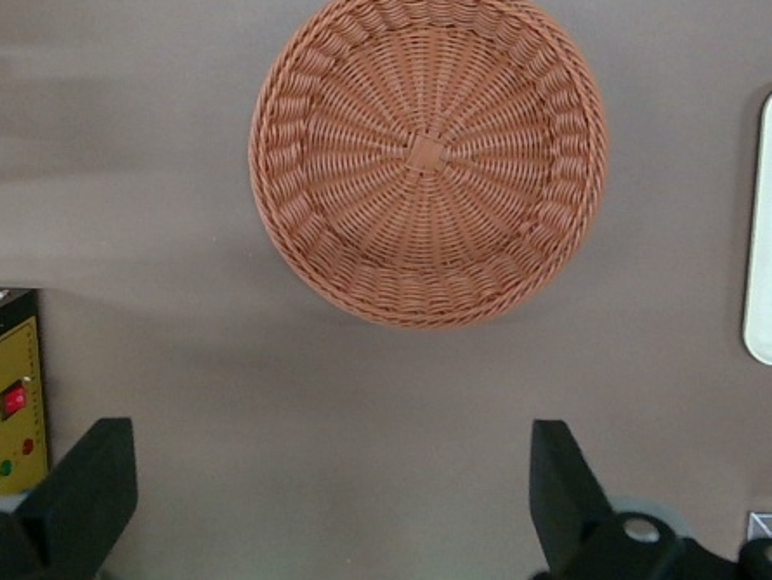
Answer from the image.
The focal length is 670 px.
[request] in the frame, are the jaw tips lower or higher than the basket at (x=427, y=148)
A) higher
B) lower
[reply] B
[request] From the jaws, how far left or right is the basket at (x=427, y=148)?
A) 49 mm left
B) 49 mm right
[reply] B
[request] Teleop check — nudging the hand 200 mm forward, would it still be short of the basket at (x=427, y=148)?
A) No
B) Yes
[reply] B
